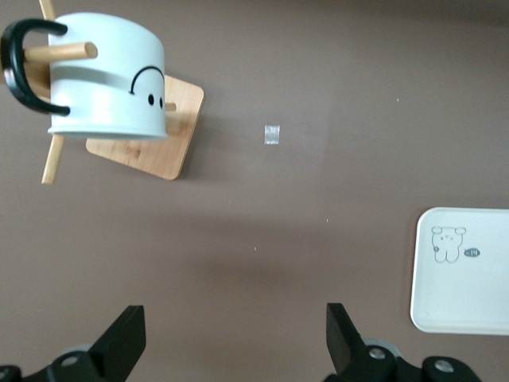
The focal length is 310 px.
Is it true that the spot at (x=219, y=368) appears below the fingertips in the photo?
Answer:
Yes.
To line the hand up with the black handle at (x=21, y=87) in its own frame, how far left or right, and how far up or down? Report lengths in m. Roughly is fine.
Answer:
It's 0.14m left and 0.13m up in the gripper's frame.
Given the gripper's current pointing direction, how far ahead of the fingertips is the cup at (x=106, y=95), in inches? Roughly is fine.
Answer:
Close to 3in.
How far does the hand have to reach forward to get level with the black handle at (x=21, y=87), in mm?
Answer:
About 44mm along the axis.
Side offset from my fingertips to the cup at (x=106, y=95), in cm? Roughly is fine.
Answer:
10cm left, more or less.
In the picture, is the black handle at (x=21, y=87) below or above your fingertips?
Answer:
In the picture, the black handle at (x=21, y=87) is above the fingertips.
